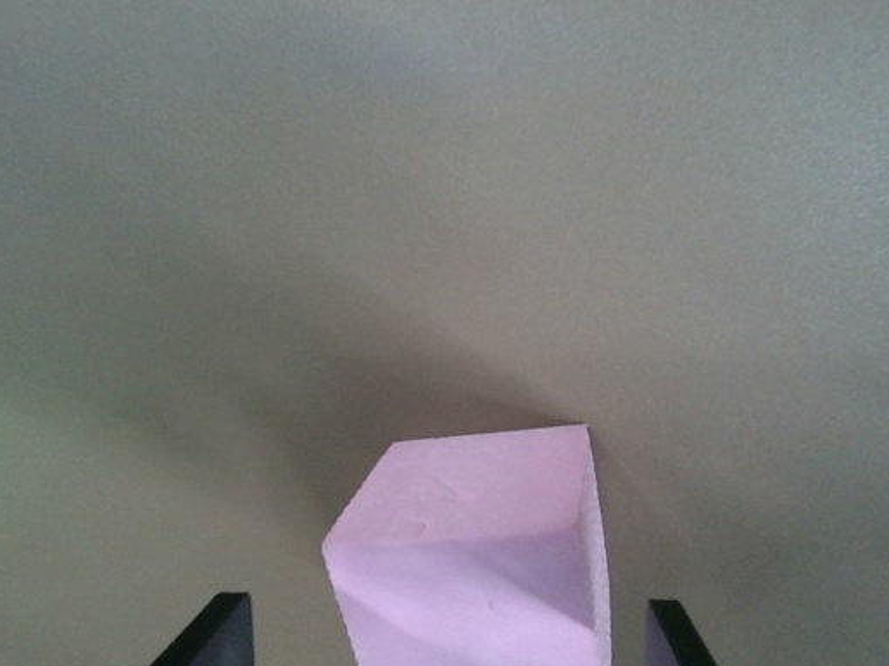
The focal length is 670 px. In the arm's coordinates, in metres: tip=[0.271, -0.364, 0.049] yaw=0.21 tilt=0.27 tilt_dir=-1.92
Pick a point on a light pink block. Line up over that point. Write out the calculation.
Light pink block: at (465, 552)
Spot straight below the gripper: (450, 632)
Offset right in the image ≈ 0.005 m
Offset up in the image ≈ 0.022 m
Image right, in the arm's axes = (cos(yaw), sin(yaw)) = (cos(0.21), sin(0.21)) = (0.978, 0.208)
Image up, in the arm's axes = (-sin(yaw), cos(yaw)) = (-0.208, 0.978)
Move = offset right × image right + offset up × image up = 0.005 × (0.978, 0.208) + 0.022 × (-0.208, 0.978) = (0.000, 0.023) m
New position = tip + move = (0.271, -0.364) + (0.000, 0.023) = (0.271, -0.341) m
Length of the move = √(0.000² + 0.023²) = 0.023 m
Already lined up (within 0.02 m)? 0.023 ≥ 0.02, so no
